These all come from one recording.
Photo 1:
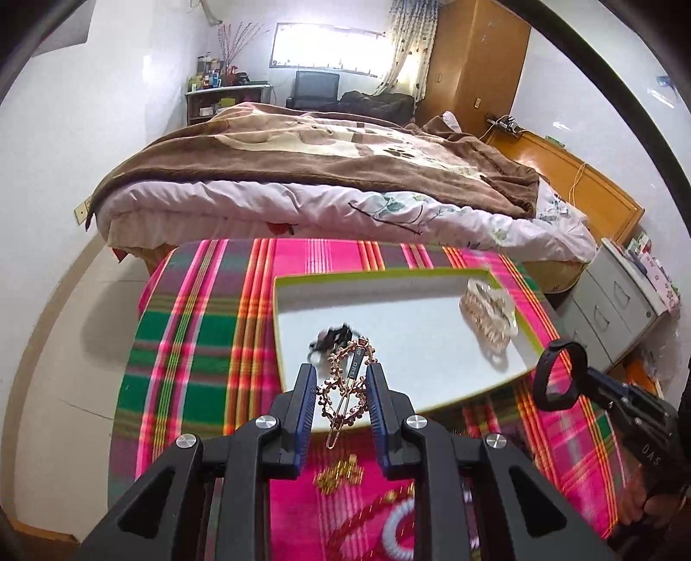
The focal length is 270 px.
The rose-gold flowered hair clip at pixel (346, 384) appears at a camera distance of 0.132 m.
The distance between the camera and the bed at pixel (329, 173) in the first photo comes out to 0.652 m.
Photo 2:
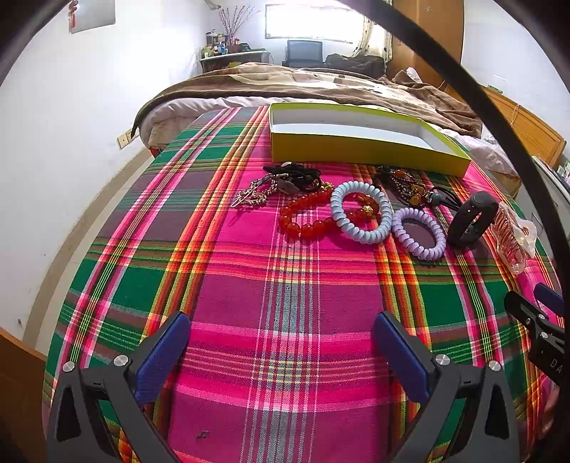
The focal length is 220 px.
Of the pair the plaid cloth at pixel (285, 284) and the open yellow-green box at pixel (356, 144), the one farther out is the open yellow-green box.
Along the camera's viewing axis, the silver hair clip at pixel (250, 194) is 0.181 m out.
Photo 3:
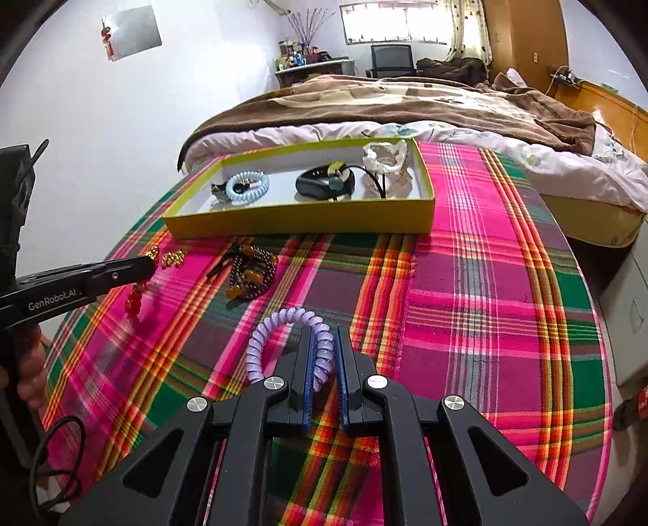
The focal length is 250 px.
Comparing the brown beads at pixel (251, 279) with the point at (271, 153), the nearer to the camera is the brown beads at pixel (251, 279).
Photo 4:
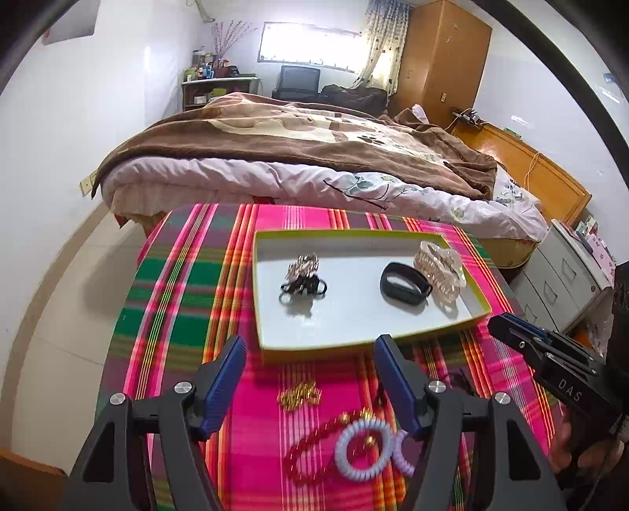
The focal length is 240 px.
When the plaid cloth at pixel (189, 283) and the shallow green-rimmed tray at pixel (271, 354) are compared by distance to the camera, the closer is the shallow green-rimmed tray.
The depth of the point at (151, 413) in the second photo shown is 0.075 m.
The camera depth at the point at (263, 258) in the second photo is 0.143 m.
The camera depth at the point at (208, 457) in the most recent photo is 0.135 m.
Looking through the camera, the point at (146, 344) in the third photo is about 0.164 m away.
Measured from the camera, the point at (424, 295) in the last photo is 0.262 m away.
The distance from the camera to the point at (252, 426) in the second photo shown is 0.078 m.
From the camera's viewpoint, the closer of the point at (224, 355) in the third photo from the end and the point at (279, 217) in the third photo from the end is the point at (224, 355) in the third photo from the end.
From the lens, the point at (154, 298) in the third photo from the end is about 0.121 m away.
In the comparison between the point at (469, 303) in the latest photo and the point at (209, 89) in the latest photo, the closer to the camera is the point at (469, 303) in the latest photo.
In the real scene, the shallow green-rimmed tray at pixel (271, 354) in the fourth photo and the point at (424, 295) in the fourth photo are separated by 0.186 m, point to point.
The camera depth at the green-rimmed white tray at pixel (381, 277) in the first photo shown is 0.289 m.
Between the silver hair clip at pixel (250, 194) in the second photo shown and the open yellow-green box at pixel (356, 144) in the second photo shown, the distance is 0.124 m.
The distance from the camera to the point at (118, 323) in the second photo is 0.107 m.
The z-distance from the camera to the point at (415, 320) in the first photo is 0.284 m.
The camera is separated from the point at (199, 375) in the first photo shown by 0.203 m.
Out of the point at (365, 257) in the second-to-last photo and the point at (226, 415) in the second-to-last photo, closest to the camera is the point at (226, 415) in the second-to-last photo.
